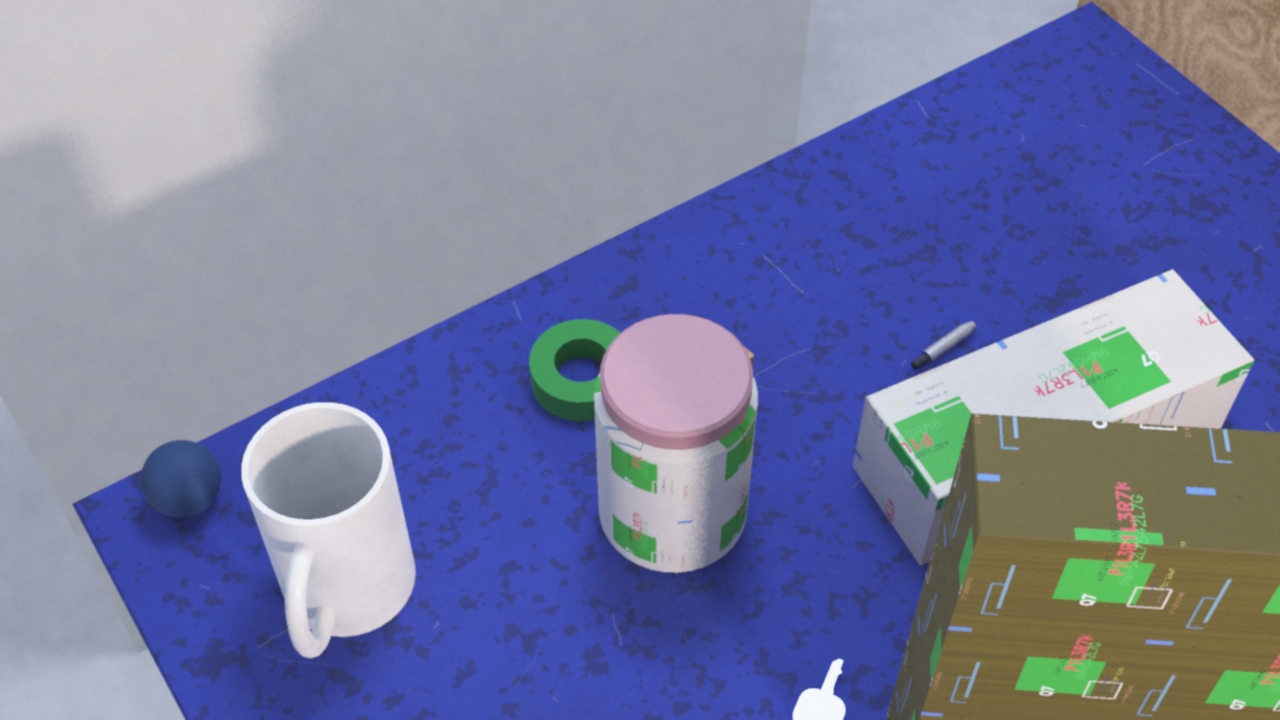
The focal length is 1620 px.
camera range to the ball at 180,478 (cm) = 87.5
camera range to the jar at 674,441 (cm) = 78.3
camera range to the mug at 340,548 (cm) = 79.2
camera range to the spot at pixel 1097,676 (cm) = 63.6
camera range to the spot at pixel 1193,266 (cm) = 101.4
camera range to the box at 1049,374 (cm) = 87.8
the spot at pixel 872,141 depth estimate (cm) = 108.0
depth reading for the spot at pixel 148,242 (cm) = 126.4
